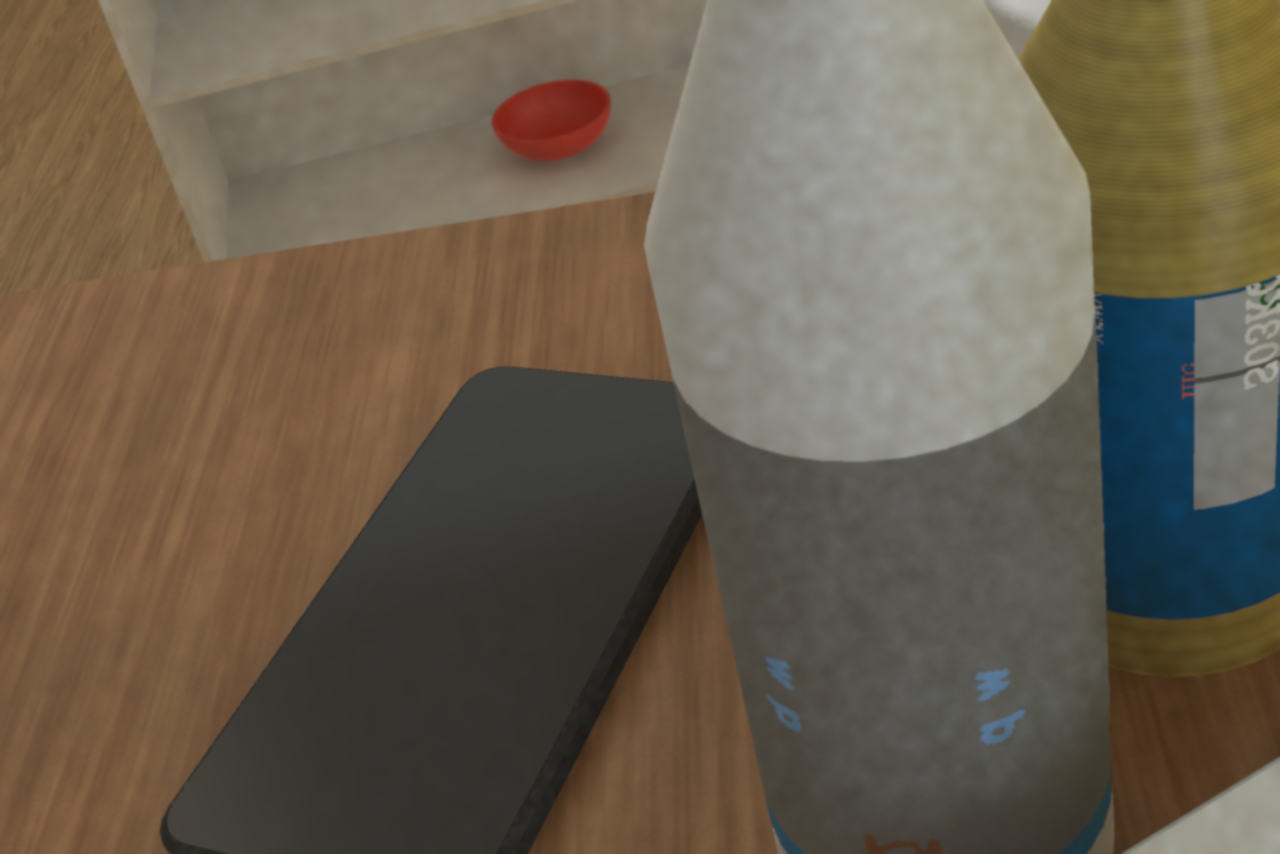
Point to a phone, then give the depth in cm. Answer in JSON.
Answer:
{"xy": [460, 632], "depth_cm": 36.3}

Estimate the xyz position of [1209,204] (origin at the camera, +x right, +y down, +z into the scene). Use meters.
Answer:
(0.084, -0.033, 0.268)

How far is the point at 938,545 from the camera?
23.3 cm

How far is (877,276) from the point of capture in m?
0.210

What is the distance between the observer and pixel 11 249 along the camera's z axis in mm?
1900

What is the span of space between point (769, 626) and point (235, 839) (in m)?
0.129

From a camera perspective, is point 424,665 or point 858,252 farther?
point 424,665

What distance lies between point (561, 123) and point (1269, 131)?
4.165 ft

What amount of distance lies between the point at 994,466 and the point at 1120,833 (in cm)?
10.8

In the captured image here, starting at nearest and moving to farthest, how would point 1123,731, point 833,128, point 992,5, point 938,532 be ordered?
point 833,128 → point 938,532 → point 1123,731 → point 992,5

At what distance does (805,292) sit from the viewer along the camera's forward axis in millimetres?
212

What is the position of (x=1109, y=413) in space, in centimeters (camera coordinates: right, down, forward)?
(7.7, -0.2, 29.6)

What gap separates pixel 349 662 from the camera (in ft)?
1.188

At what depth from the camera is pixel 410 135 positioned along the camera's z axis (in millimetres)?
1553

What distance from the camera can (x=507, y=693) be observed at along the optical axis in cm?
34.7

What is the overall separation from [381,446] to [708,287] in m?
0.222

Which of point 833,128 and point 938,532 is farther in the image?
point 938,532

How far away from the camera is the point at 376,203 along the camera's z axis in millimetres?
1474
